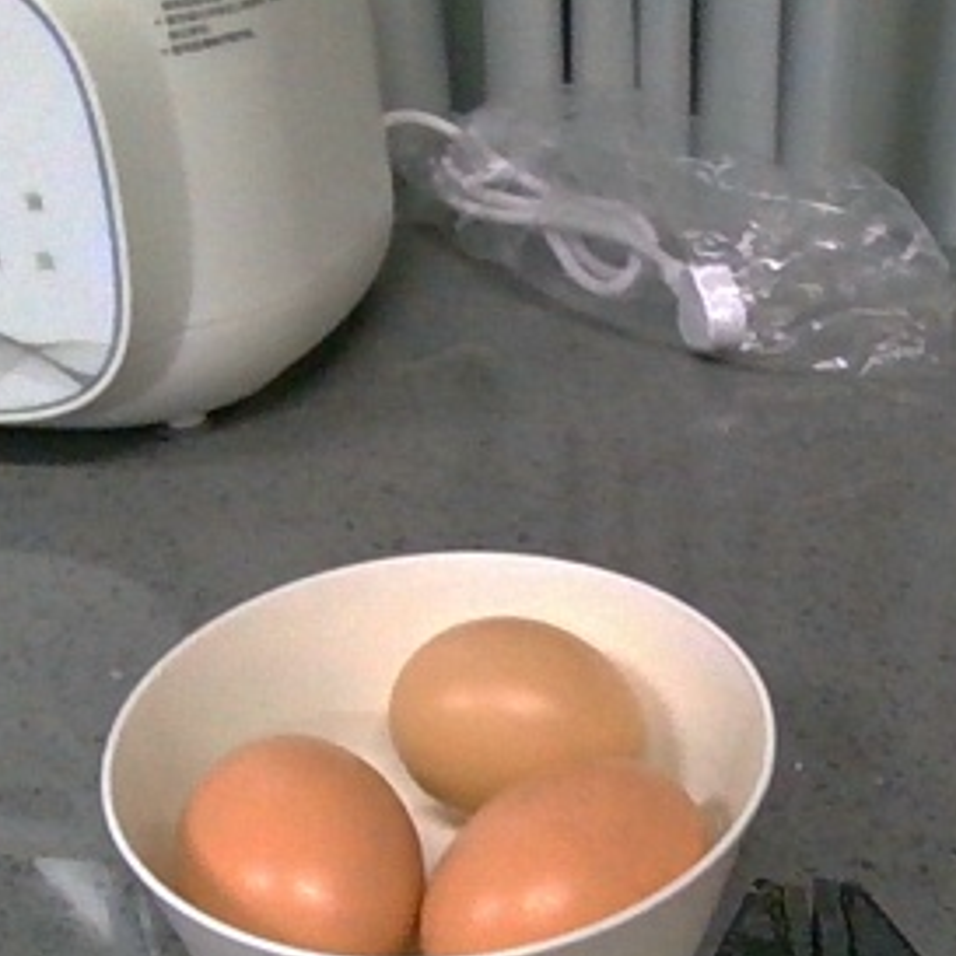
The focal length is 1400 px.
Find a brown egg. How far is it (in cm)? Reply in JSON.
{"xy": [295, 838], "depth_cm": 23.4}
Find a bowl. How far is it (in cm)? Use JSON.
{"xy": [302, 660], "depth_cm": 28.9}
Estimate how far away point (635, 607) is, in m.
0.291
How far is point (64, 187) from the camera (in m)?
0.374
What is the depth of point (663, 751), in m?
0.284
